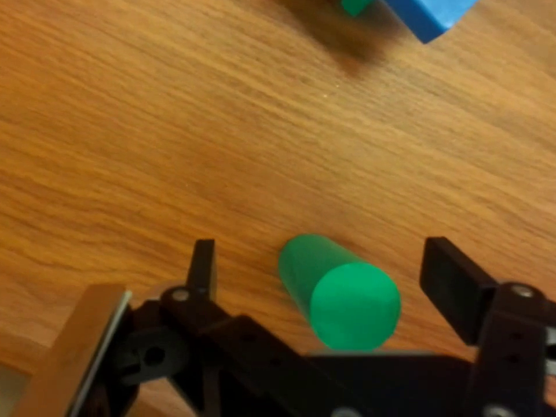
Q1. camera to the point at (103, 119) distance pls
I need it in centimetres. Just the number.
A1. 18.5

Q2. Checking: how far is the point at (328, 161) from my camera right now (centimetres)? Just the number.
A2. 20.1

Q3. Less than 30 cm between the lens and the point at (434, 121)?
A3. Yes.

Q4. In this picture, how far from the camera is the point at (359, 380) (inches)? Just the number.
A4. 3.5

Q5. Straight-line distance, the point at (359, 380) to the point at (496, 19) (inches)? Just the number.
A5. 7.5

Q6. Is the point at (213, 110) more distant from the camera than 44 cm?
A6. No.

